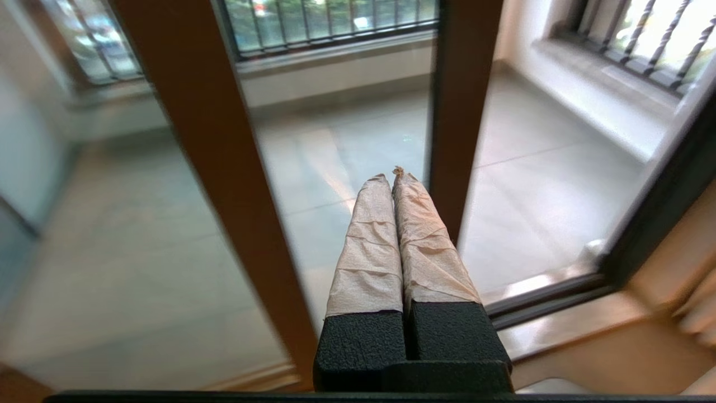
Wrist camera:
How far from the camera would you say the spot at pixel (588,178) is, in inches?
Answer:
60.5 in
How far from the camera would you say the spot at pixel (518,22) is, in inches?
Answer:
78.8 in
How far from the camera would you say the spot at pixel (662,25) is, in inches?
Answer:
55.9 in
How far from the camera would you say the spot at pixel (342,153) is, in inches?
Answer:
68.7 in
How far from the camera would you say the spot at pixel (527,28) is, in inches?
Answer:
76.7 in
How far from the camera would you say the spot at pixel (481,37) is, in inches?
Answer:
19.4 in
